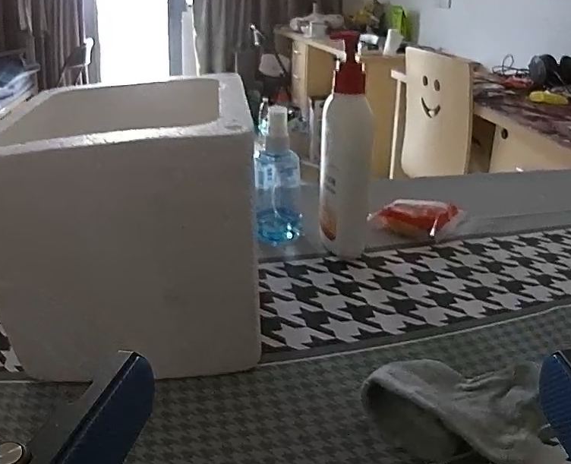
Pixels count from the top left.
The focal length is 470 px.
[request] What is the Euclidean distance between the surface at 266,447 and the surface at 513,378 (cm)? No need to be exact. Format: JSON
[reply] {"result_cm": 15}
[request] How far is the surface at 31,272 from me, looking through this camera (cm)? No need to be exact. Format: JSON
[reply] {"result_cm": 24}
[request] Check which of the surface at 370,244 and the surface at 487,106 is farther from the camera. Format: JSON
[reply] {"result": "surface at 487,106"}
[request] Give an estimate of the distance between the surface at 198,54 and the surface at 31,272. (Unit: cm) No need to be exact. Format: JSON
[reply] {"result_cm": 360}
